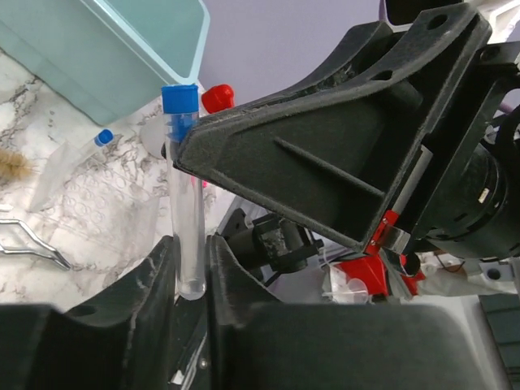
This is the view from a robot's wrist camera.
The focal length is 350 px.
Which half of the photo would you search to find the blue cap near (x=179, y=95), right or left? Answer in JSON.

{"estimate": "left"}

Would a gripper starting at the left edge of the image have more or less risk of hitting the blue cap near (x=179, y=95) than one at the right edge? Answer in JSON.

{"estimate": "more"}

